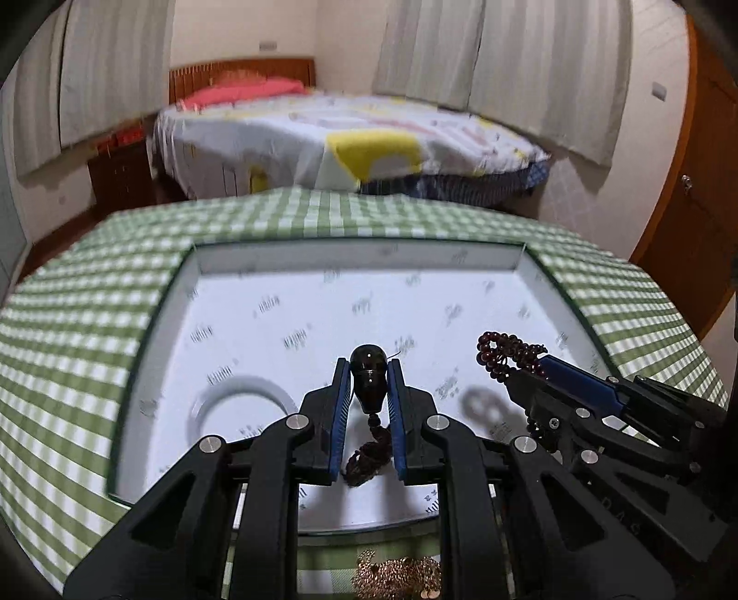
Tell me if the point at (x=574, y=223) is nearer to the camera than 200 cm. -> yes
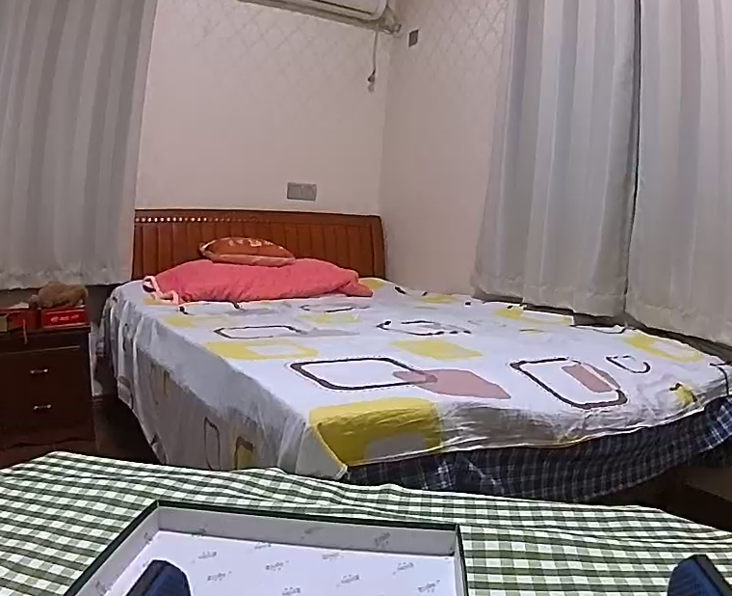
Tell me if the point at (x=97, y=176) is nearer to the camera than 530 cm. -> yes
